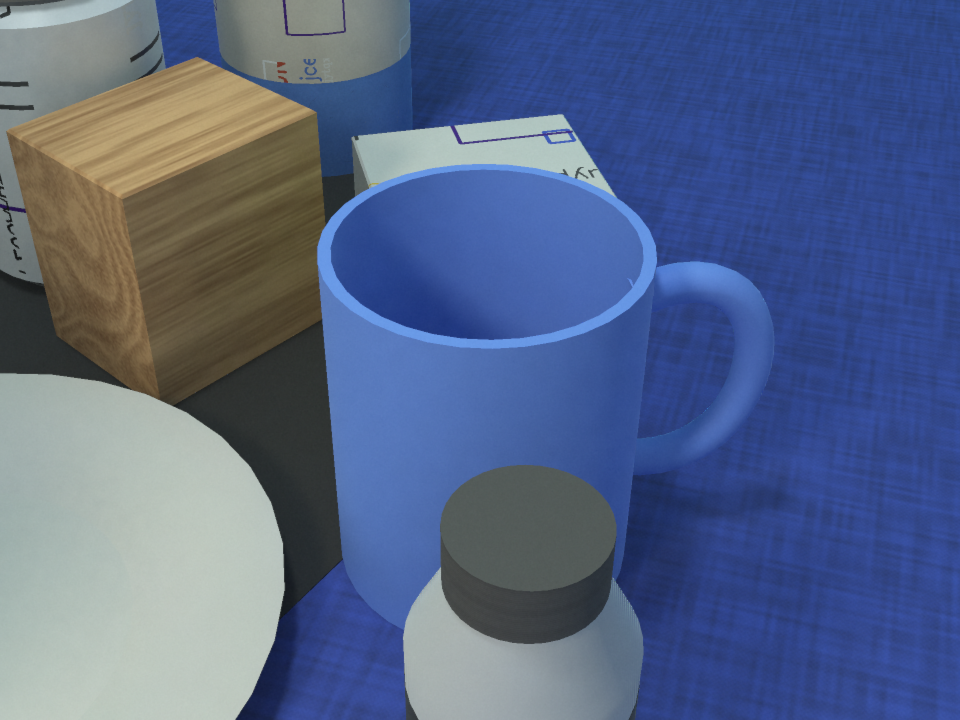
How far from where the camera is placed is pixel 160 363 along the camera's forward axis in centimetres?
37.2

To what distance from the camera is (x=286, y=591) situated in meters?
0.33

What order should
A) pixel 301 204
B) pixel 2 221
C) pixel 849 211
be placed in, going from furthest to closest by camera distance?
pixel 849 211 > pixel 2 221 > pixel 301 204

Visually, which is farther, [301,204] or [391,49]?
[391,49]

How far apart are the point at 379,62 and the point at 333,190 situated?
52 millimetres

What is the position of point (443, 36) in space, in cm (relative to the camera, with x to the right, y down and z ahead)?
(-1.8, -15.7, 60.7)

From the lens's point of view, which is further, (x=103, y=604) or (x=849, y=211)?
(x=849, y=211)

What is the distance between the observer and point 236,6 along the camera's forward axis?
463mm

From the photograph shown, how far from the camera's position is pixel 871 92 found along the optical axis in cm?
56.3

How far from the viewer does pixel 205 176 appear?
1.163ft

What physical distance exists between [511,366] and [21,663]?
14.4 cm

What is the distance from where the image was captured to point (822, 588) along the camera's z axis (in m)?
0.33

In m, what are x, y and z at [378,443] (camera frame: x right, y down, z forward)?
(-0.023, 0.019, 0.281)

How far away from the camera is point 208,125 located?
1.207 feet

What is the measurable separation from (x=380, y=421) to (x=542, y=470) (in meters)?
0.06

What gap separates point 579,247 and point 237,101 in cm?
12.8

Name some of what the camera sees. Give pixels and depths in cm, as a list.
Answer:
- bottle (523, 607): 20.4 cm
- block (175, 224): 35.4 cm

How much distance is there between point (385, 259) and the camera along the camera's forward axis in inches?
12.44
